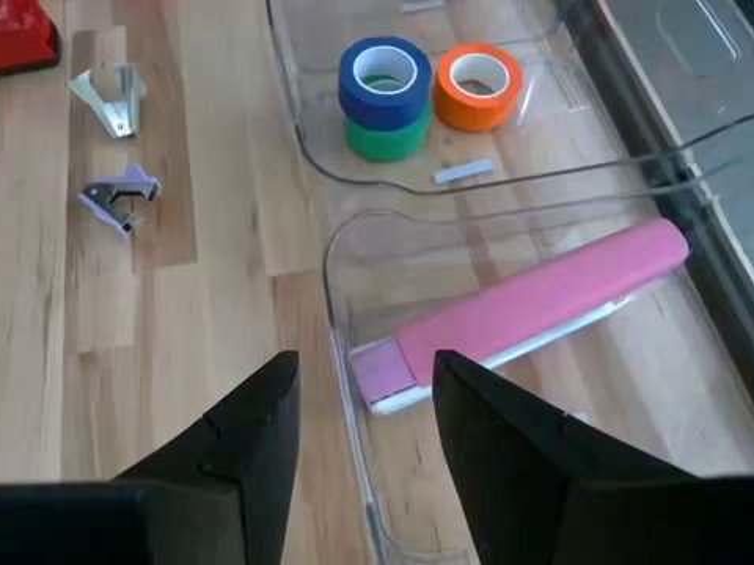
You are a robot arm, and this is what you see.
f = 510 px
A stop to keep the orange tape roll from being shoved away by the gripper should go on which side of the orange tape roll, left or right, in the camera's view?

Right.

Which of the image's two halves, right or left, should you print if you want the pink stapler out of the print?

Left.

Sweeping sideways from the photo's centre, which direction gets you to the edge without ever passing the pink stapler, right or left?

Left.

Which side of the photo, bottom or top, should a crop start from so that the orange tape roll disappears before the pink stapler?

Top.

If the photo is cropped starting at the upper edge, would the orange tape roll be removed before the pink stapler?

Yes.

